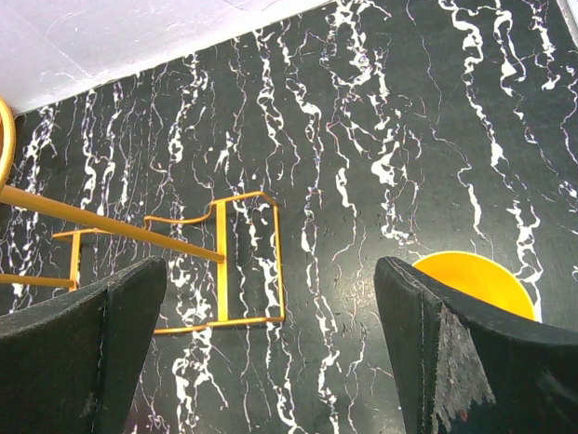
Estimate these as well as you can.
Which is nearer to us in this shot, the spot at pixel (312, 142) or the spot at pixel (0, 324)?
Answer:
The spot at pixel (0, 324).
Which is nearer to us in this shot, the spot at pixel (548, 418) or the spot at pixel (468, 227)?
Answer:
The spot at pixel (548, 418).
Which is nearer to us in this shot, the spot at pixel (160, 366) or the spot at pixel (11, 401)?
Answer:
The spot at pixel (11, 401).
In three-dimensional space, how far apart are the spot at pixel (507, 28) and the spot at pixel (312, 142)? Use cm.
Answer:
27.5 cm.
So how far is the spot at pixel (11, 401) from the spot at pixel (160, 366)? Use cm.
Answer:
45.4 cm.
Measure how far the spot at pixel (468, 227) and the spot at pixel (548, 418) are from each other. Use cm.
Answer:
37.3 cm.
Tell me the distance between the camera and the spot at pixel (507, 28). Use cm.
Answer:
44.7 cm.
